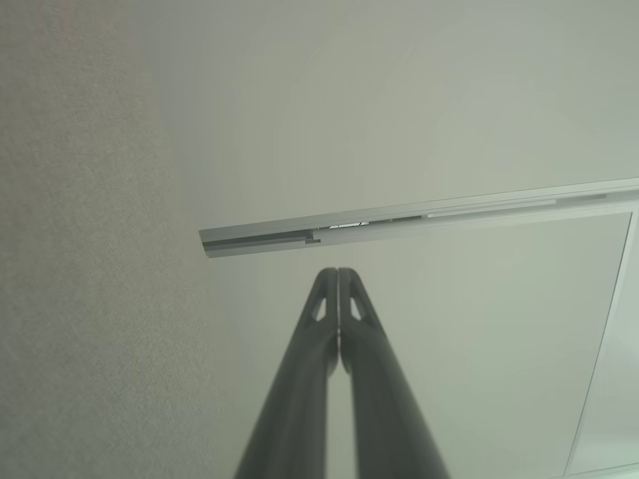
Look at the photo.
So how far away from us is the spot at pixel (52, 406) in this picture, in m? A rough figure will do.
Somewhere near 0.17 m.
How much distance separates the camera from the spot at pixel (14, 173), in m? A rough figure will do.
Estimated at 0.18 m.
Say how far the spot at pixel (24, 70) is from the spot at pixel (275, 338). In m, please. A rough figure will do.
Roughly 0.74 m in a straight line.
